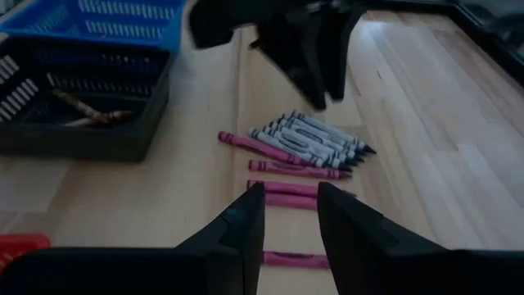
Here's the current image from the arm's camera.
How far must the fingertips go to be at the grey crayons at (315, 138)?
Answer:
15.7 cm
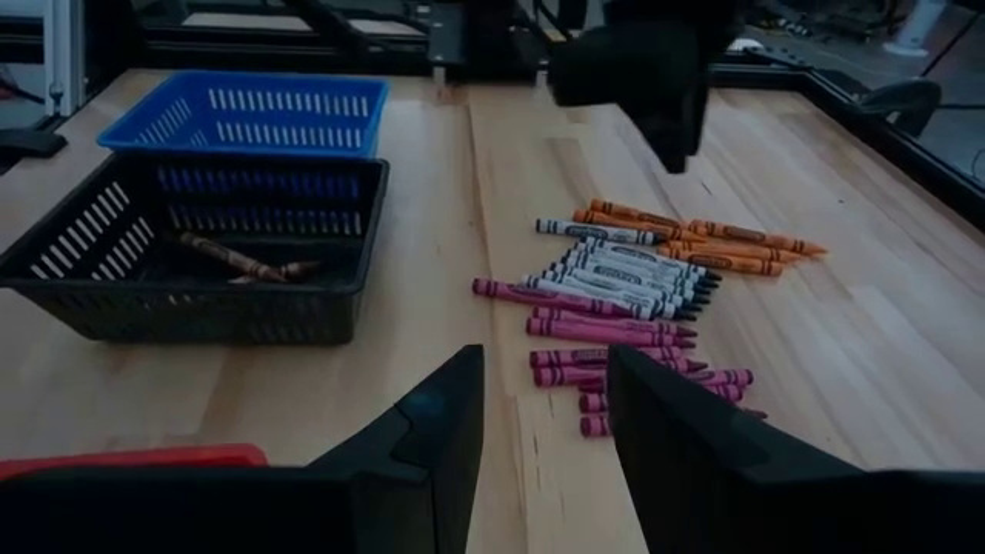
How far must the fingertips go to be at the crayons at (631, 293)?
Answer:
19.5 cm
